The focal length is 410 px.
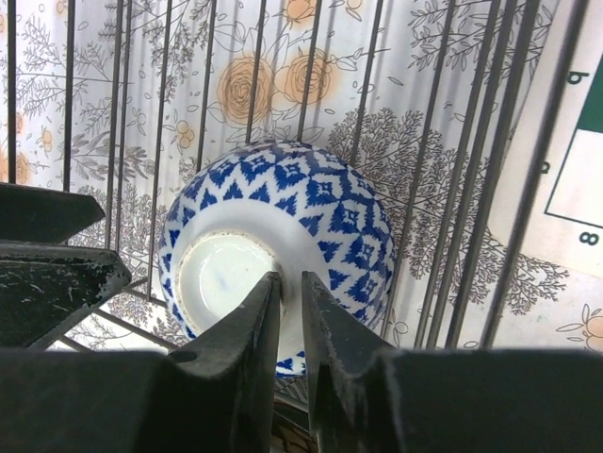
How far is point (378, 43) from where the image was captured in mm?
204

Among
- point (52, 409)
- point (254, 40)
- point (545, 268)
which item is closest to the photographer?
point (52, 409)

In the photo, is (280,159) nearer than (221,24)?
Yes

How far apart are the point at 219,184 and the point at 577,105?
15.2 cm

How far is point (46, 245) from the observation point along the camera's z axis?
117mm

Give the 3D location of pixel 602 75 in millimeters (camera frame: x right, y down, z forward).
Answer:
(122, -61, 166)

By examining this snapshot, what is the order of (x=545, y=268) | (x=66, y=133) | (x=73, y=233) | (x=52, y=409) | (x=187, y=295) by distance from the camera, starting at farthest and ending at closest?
1. (x=66, y=133)
2. (x=73, y=233)
3. (x=545, y=268)
4. (x=187, y=295)
5. (x=52, y=409)

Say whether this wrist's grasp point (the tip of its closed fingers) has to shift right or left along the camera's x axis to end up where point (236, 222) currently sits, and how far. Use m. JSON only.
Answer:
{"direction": "left", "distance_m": 0.021}

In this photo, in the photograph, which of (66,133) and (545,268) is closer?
(545,268)

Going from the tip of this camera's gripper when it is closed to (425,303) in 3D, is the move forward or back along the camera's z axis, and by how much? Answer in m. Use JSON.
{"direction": "forward", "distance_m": 0.059}

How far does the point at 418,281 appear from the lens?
8.22 inches

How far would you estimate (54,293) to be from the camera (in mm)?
118

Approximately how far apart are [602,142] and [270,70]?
0.163m

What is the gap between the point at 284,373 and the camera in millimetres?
159

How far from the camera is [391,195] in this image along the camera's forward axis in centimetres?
21.0

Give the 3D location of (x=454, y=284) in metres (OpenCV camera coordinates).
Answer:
(0.075, 0.028, 0.201)

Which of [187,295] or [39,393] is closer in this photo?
[39,393]

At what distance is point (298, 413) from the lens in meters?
0.209

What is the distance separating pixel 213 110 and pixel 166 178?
0.192 ft

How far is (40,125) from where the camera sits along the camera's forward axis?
1.070ft

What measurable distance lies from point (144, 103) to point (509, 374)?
288mm

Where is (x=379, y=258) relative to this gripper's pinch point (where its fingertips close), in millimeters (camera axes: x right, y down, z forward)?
(36, -7, 22)

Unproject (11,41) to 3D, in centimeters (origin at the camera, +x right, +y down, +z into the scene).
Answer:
(-23.7, -15.2, 32.6)

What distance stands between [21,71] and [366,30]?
0.293 m

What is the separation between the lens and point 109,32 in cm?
28.2

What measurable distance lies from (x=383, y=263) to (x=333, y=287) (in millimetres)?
29

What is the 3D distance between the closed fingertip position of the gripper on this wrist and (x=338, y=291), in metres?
0.022
